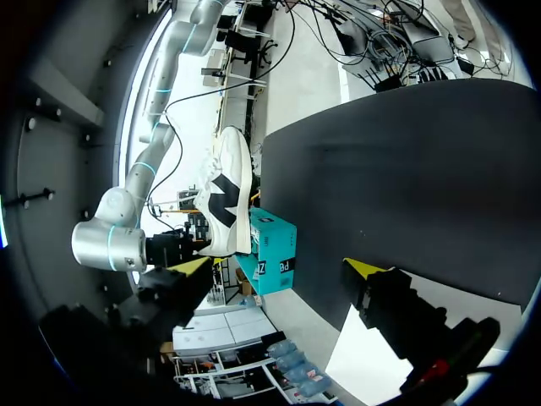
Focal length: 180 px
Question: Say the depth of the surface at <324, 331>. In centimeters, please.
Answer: Roughly 153.1 cm.

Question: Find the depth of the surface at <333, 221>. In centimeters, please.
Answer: Roughly 50.3 cm.

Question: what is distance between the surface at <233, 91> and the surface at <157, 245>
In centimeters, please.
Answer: Roughly 369.4 cm.

